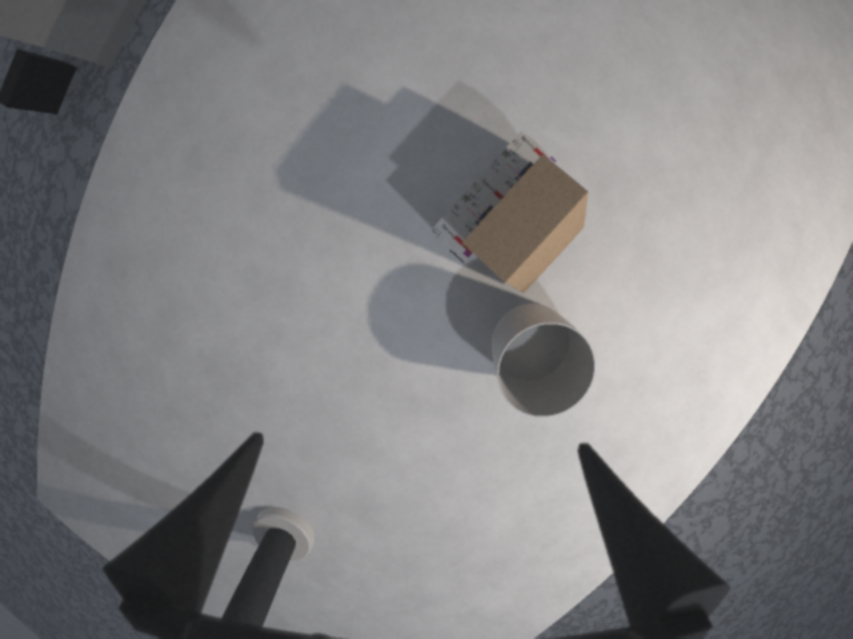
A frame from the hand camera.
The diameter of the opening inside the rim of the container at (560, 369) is 89 millimeters.
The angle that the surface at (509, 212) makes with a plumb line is 69 degrees.
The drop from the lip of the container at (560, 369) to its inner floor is 85 millimeters.
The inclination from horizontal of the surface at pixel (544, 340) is 0 degrees.
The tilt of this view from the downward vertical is 15 degrees.
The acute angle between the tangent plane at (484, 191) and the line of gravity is 90 degrees.
